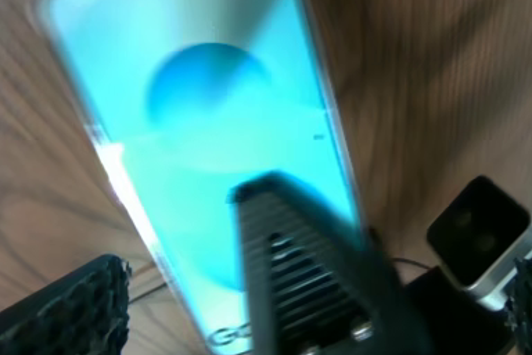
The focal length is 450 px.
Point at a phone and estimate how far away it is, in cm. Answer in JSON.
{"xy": [179, 27], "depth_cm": 12.1}
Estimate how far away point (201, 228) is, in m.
0.146
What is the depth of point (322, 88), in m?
0.135
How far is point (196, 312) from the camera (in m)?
0.159
